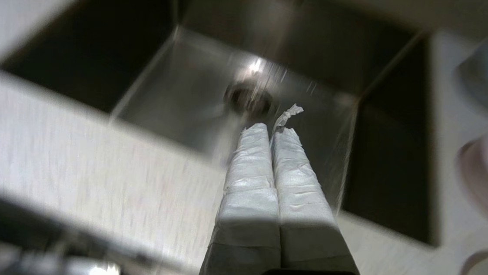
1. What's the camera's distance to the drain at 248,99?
Maybe 605 millimeters.
